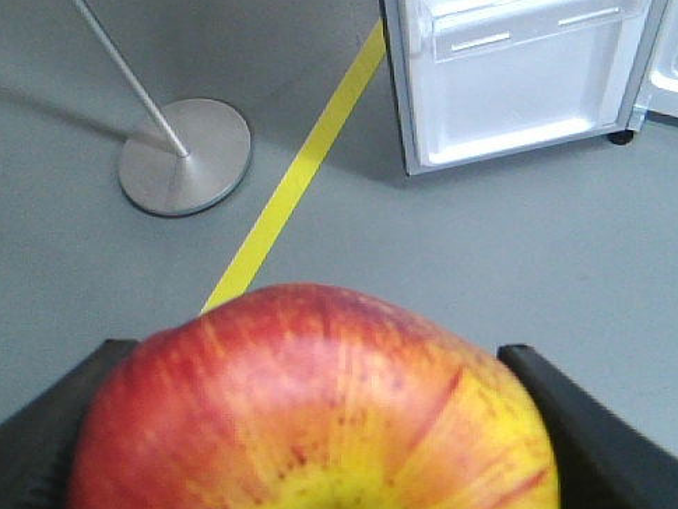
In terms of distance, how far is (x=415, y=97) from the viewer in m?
1.023

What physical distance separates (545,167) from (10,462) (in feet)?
4.139

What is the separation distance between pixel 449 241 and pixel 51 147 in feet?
2.941

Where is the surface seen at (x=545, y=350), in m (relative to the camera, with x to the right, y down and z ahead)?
(0.329, 0.151, 1.120)

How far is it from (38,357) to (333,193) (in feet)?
2.030

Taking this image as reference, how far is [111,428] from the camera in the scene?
9.0cm

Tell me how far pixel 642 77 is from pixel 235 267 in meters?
0.759

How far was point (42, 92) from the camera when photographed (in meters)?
1.585

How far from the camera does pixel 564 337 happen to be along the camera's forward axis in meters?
1.115

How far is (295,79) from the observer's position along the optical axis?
4.804 feet

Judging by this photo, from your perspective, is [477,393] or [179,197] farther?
[179,197]

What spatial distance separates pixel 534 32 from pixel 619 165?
1.496ft

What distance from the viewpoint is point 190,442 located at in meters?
0.087

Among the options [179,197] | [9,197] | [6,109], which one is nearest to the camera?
[179,197]

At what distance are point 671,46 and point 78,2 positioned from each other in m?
0.936

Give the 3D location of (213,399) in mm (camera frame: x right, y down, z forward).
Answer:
(-16, 18, 88)

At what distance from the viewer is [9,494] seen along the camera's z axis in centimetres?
7.5

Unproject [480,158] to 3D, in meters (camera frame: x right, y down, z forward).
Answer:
(0.243, -0.166, 1.186)

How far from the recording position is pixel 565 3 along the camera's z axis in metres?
0.863

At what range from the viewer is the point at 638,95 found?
115.6cm

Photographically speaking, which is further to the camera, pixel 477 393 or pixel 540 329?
pixel 540 329

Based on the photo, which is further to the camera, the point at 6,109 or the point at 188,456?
the point at 6,109

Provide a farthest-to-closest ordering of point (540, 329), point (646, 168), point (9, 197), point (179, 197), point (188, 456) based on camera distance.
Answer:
point (9, 197)
point (179, 197)
point (646, 168)
point (540, 329)
point (188, 456)
